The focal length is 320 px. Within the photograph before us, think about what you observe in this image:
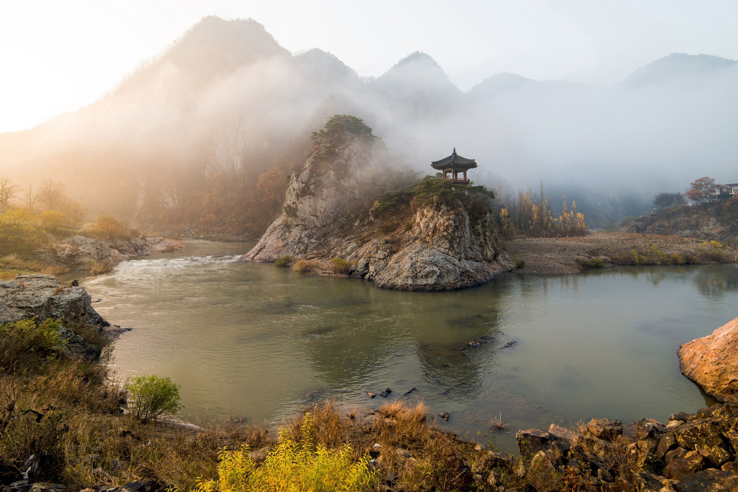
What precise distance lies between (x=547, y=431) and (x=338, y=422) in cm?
550

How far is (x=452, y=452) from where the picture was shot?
23.0ft

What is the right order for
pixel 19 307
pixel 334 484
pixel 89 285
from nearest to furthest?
pixel 334 484 < pixel 19 307 < pixel 89 285

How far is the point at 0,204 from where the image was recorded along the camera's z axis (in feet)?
124

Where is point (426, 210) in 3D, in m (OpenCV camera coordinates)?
(5.90, -3.68, 33.38)

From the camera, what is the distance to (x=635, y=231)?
78.1 metres

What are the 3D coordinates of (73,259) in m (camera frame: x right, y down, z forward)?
(-31.05, 1.41, 34.16)

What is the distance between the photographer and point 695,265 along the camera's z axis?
3934cm

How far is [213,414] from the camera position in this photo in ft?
32.2

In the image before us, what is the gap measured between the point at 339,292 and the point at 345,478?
75.7ft

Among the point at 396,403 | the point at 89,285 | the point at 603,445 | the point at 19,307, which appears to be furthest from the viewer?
the point at 89,285

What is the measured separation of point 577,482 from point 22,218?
4631 centimetres

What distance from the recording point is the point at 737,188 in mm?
73938

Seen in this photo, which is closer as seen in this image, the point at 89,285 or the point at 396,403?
the point at 396,403

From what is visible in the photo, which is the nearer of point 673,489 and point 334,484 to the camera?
point 334,484

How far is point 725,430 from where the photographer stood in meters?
5.96

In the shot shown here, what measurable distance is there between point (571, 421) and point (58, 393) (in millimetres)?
13365

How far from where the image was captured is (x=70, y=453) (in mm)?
5027

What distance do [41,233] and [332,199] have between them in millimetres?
31421

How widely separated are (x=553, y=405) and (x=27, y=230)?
45278 millimetres

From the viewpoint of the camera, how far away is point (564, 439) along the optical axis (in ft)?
24.8

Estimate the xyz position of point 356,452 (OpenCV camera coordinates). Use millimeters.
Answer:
(-255, 4159, 6527)

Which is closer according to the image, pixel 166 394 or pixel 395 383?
pixel 166 394
